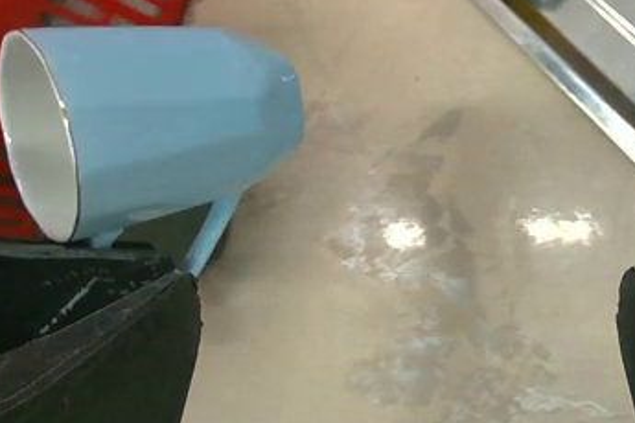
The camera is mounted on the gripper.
Prompt: Pushing it away from the image centre, which direction does the light blue mug at (133, 125) go: right or left?
Response: Left.

Prompt: Is the light blue mug at (133, 125) most distant from the right or left edge of the photo?
Response: Right.

